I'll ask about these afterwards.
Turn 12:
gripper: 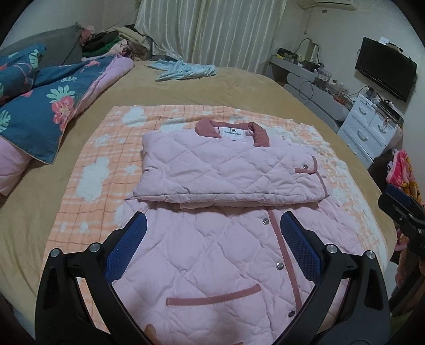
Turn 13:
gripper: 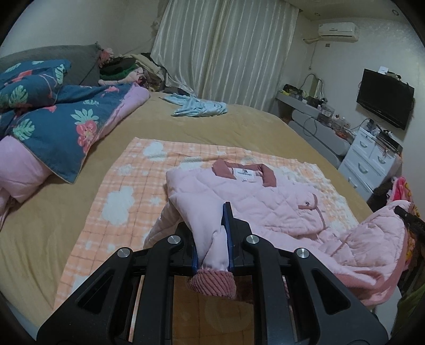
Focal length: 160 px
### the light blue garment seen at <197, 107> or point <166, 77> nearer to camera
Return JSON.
{"answer": "light blue garment seen at <197, 107>"}

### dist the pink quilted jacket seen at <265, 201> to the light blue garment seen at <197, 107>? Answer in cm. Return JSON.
{"answer_cm": 92.5}

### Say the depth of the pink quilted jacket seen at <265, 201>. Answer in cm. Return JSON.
{"answer_cm": 41.1}

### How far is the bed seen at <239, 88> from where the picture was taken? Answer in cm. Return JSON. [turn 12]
{"answer_cm": 97.2}

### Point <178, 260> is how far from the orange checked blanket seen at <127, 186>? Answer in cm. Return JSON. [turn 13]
{"answer_cm": 46.4}

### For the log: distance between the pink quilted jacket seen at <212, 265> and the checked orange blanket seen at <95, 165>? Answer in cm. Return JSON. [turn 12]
{"answer_cm": 38.6}

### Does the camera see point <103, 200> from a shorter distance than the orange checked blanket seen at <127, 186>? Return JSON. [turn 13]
{"answer": true}

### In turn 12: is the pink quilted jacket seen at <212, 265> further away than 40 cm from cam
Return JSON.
{"answer": false}

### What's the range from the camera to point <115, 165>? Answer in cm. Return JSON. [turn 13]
{"answer_cm": 52.2}

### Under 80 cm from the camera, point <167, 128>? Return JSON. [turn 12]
{"answer": true}

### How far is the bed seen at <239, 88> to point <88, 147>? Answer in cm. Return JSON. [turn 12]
{"answer_cm": 92.7}

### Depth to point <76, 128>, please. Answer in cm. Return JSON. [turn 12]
{"answer_cm": 45.8}

